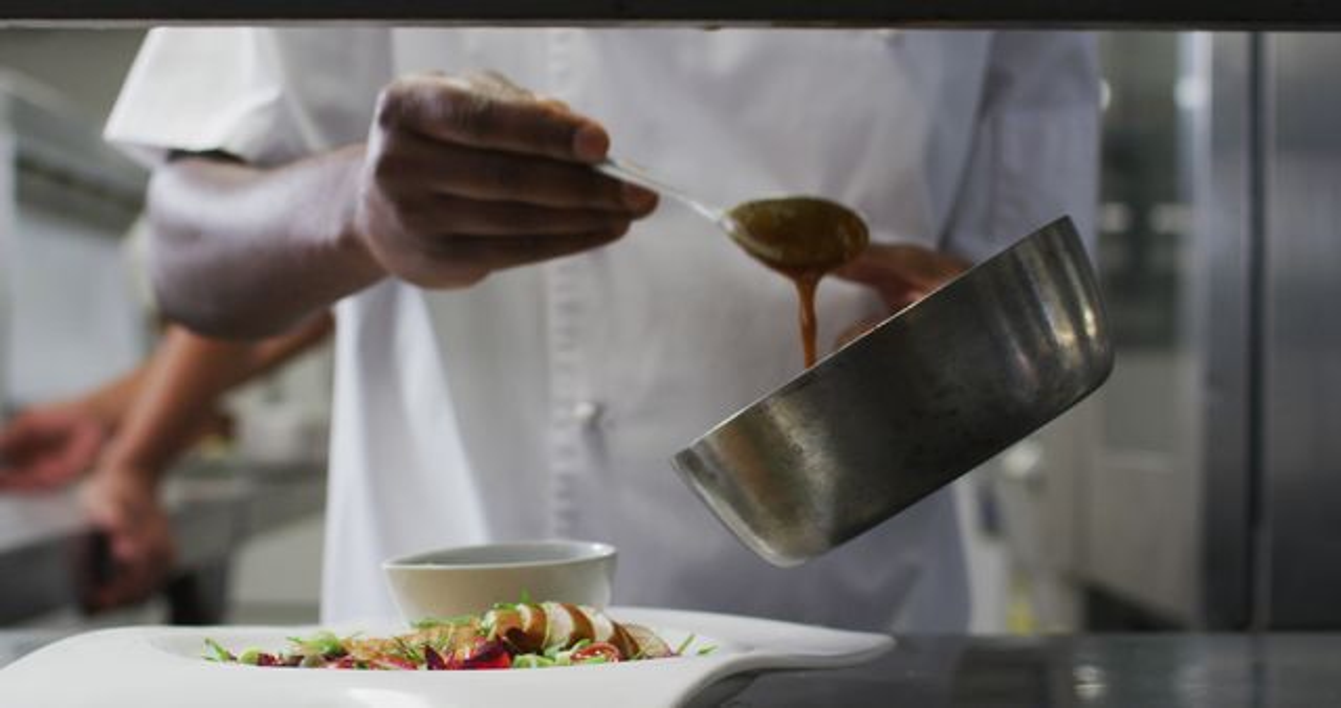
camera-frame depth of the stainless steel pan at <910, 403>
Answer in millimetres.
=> Approx. 834 mm
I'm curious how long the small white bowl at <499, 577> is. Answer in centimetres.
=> Approx. 8.9 cm
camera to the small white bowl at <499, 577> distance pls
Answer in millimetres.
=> Approx. 945 mm
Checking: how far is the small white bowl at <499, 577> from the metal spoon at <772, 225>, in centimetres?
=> Approx. 19.1 cm
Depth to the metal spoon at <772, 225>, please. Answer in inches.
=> Approx. 39.6 in
